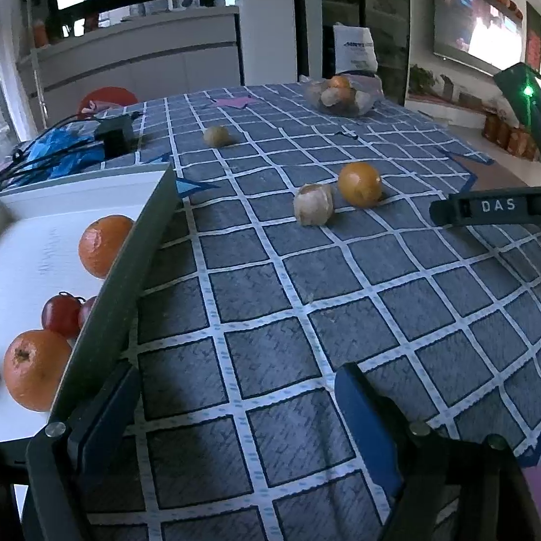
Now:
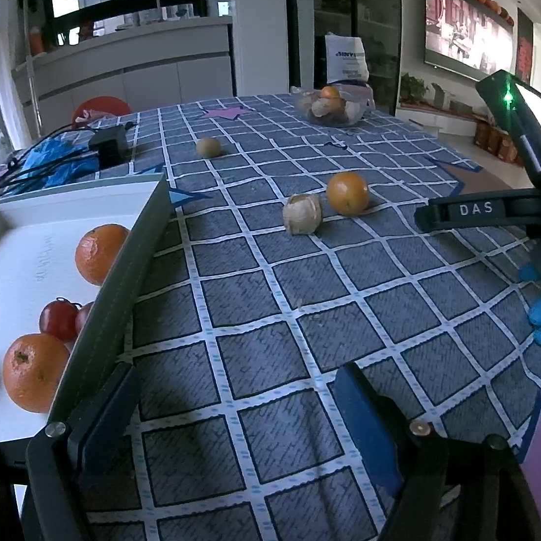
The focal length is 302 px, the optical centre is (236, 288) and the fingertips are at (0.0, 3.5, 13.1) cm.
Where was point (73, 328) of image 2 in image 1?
[76, 323]
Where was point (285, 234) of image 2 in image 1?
[295, 226]
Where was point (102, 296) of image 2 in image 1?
[105, 291]
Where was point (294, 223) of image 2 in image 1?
[305, 214]
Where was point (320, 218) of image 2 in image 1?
[332, 209]
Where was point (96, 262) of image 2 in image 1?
[99, 255]
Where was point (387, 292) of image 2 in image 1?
[401, 287]
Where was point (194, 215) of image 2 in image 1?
[202, 206]
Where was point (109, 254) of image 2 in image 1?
[112, 246]
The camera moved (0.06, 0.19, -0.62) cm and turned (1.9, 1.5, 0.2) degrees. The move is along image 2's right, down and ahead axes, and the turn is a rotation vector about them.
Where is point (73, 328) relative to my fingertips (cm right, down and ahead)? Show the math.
Same point in image 1: (76, 323)
Lens distortion: too large to triangulate
Depth by eye ≈ 13.9 cm
Right of the camera ≈ -8.4 cm
Down from the camera ≈ 2.1 cm
Offset = (right, down, depth) − fingertips = (-8.4, 2.1, 13.9) − (0.0, 3.5, 13.1) = (-8.4, -1.4, 0.8) cm
Would the fingertips close on that exact spot? no
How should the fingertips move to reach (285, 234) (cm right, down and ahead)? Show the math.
Same point in image 1: (295, 226)
Lens distortion: small
With the camera's turn undone = (295, 226) rotated by (-1.9, -1.5, -0.2) degrees = (286, 236)
Parallax in y = 236 − 234 = 2 px, too small to triangulate
Depth by eye ≈ 20.5 cm
Right of the camera = (x − centre x) × depth ÷ focal length = (285 − 236) × 20.5 ÷ 302 = 3.3 cm
Down from the camera = (y − centre y) × depth ÷ focal length = (234 − 288) × 20.5 ÷ 302 = -3.7 cm
Offset = (right, down, depth) − fingertips = (3.3, -3.7, 20.5) − (0.0, 3.5, 13.1) = (3.3, -7.2, 7.4) cm
Would the fingertips close on that exact spot? no
